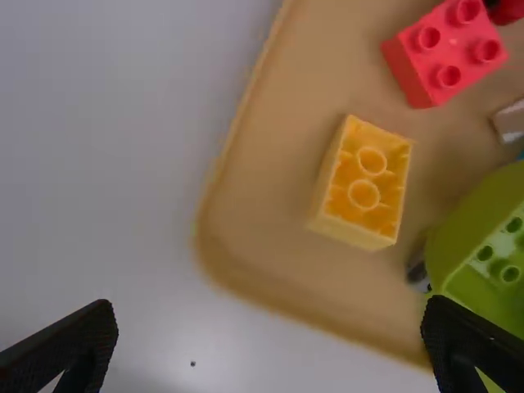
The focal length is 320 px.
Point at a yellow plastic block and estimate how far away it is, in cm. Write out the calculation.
Position in the image: (361, 186)
Opposite edges: (347, 242), (380, 129)
Apparent size = √((380 − 347)² + (242 − 129)²) = 118 px
Physical size ≈ 5.3 cm
Distance from the camera = focal length × physical size ÷ apparent size = 320 × 5.3 ÷ 118 = 14.4 cm
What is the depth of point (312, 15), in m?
0.141
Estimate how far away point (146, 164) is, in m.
0.158
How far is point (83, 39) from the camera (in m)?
0.146
